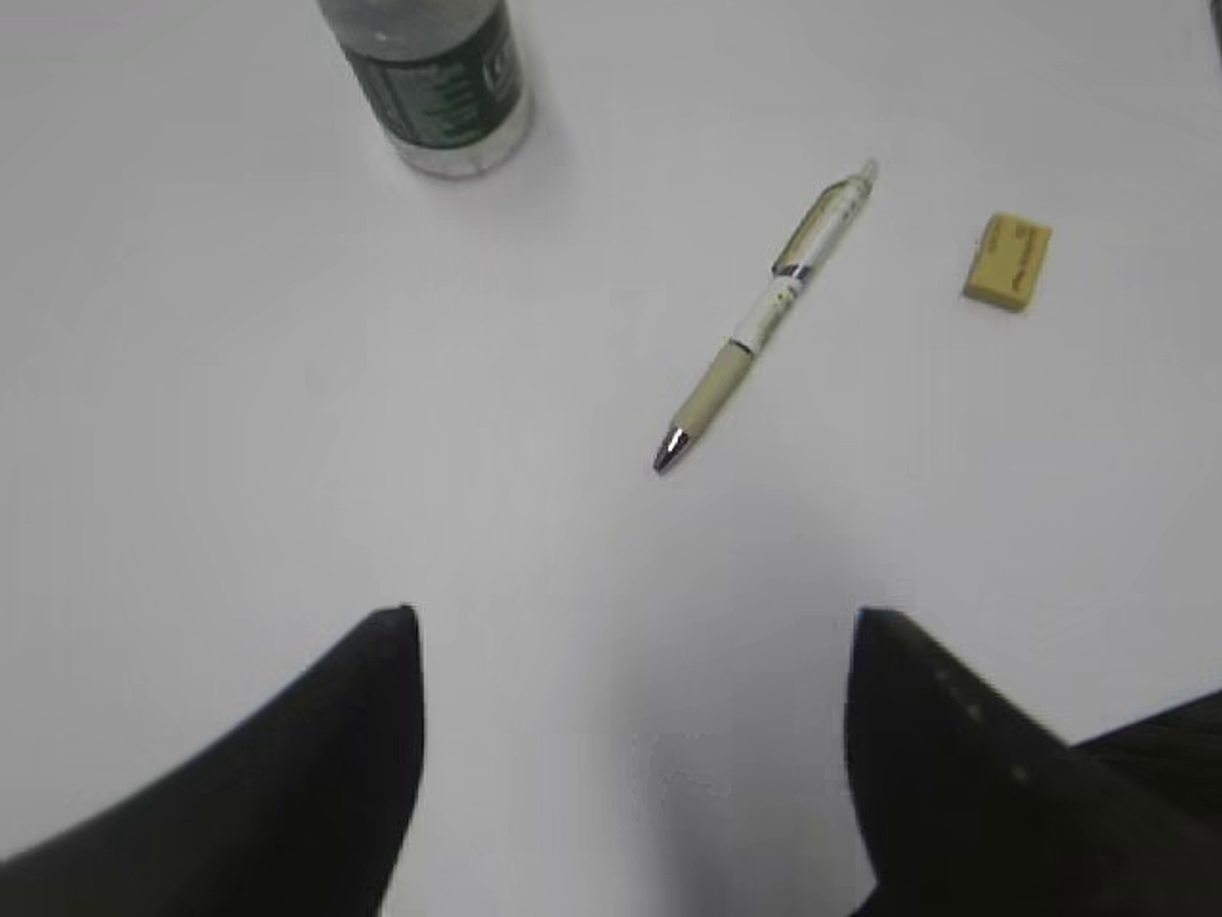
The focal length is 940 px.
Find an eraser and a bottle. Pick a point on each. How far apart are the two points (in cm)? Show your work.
Eraser: at (1012, 253), depth: about 33.8 cm
Bottle: at (434, 62), depth: about 30.3 cm
Difference in the image plane: about 20.8 cm
Depth difference = 33.8 - 30.3 = 3.5 cm
Straight-line distance = sqrt(difference in the image plane^2 + depth difference^2) = sqrt(20.8^2 + 3.5^2) = 21.1 cm
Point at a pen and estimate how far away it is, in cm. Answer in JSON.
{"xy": [837, 205], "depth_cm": 35.2}
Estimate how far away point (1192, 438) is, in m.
0.325
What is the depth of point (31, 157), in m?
0.390
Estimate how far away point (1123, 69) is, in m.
0.369
